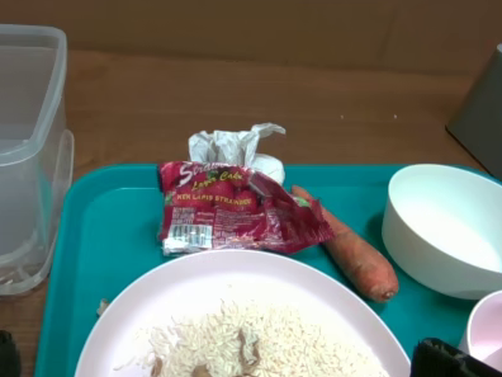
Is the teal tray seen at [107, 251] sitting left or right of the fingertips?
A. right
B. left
B.
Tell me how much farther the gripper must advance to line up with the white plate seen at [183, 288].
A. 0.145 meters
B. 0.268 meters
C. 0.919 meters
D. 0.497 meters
A.
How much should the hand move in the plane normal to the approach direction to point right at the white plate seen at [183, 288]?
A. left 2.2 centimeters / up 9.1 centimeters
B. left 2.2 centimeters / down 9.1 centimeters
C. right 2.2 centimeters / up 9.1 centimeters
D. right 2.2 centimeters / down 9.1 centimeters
B.
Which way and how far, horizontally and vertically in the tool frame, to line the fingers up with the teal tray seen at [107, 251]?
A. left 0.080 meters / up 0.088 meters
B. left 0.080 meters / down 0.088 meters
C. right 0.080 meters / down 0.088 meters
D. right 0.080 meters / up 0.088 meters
B.
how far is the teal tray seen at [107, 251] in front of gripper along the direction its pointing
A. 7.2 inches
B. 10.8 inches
A.
